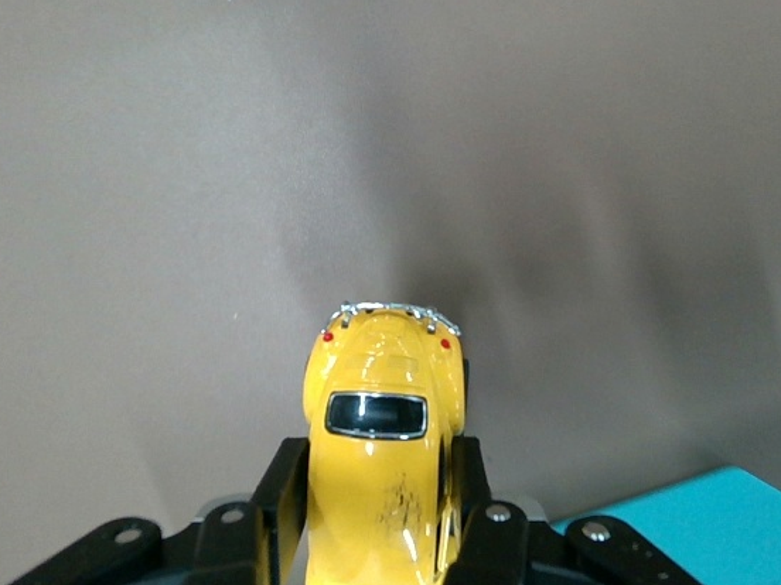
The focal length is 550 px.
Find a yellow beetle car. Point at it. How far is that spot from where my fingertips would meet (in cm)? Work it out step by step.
Where the fingertips would meet: pixel (378, 467), depth ≈ 16.4 cm
Yellow beetle car: pixel (381, 461), depth ≈ 13.6 cm
Forward = object depth - fingertip depth = 13.6 - 16.4 = -2.8 cm
Right of the fingertips ≈ 0.2 cm
Down from the fingertips ≈ -1.2 cm
Total distance = √(forward² + right² + down²) = √((-2.8)² + 0.2² + (-1.2)²) = 3.1 cm
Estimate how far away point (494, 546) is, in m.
0.104
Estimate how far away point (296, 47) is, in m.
0.255
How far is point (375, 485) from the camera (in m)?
0.136
